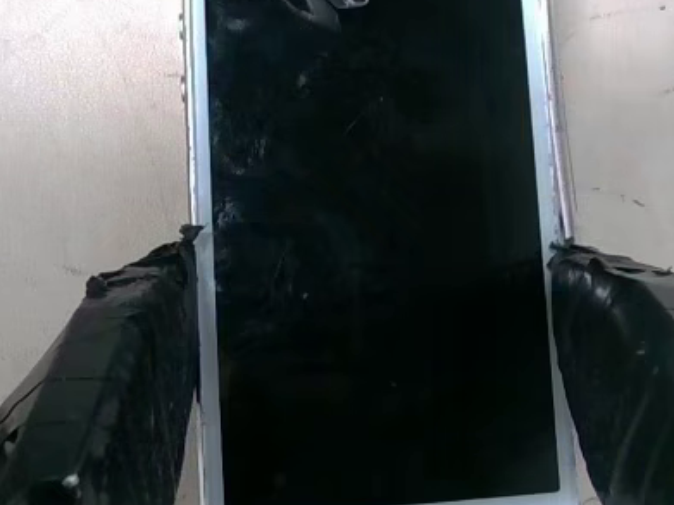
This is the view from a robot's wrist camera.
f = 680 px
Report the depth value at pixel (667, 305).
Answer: about 7.4 cm
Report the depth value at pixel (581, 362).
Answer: about 9.2 cm
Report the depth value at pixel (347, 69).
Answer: about 10.0 cm
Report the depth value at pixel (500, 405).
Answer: about 9.9 cm
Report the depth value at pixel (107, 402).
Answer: about 6.3 cm
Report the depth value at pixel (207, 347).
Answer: about 9.7 cm
